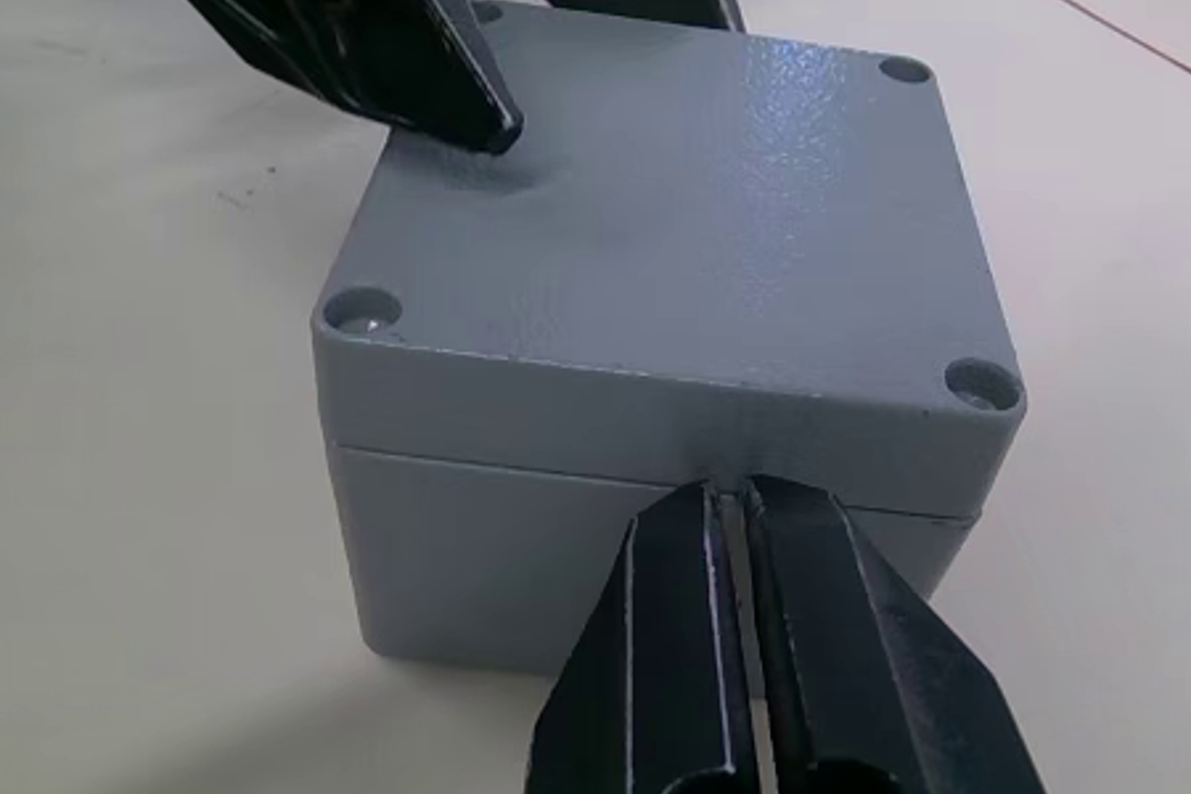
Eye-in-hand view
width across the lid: 6.7 cm.
